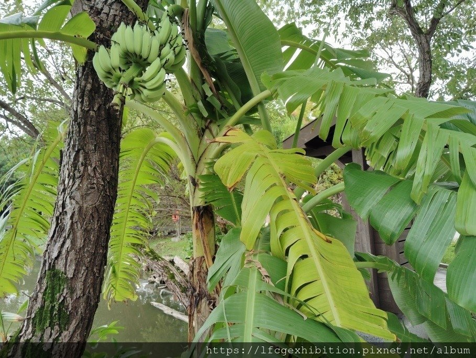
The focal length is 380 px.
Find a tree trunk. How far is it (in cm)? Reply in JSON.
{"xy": [200, 268], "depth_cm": 211.5}
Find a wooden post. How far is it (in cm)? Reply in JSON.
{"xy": [364, 231], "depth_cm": 434.0}
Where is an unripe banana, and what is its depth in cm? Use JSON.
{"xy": [137, 38], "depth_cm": 168.7}
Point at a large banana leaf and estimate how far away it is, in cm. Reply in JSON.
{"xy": [296, 233], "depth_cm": 146.8}
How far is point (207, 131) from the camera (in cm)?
226.3
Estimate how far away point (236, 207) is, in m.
2.070
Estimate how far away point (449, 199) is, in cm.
133.2
